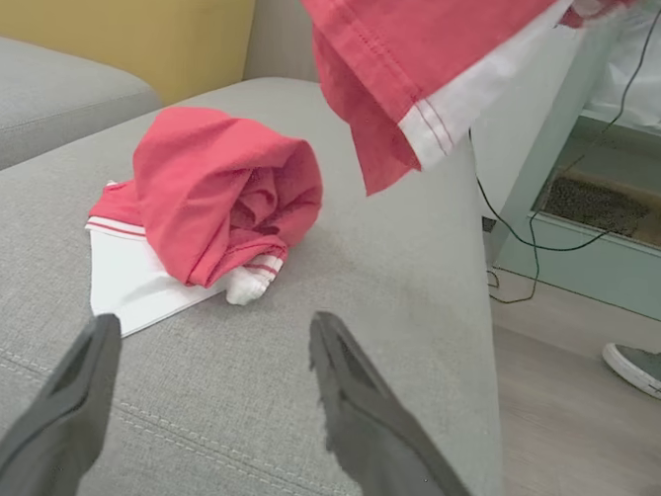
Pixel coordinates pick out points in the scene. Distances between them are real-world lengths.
1. How far would I have to move to get from the spot at pixel [123, 222] to the spot at pixel [432, 312] in a straight line? No need to be exact.
265 mm
2. Is distance camera to the spot at pixel [123, 222] smaller than 500 mm? Yes or no?
yes
3. Range to the spot at pixel [589, 200]? No need to be exact.
1353 mm
4. How far are the spot at pixel [286, 219] and the spot at pixel [50, 82] from each other? No need to be exact.
658 mm
5. distance from camera to the spot at pixel [432, 312]? No need to be exact.
418 mm
6. What margin of depth does the spot at pixel [344, 205] have over the spot at pixel [286, 219]? No need to be exact.
170 mm
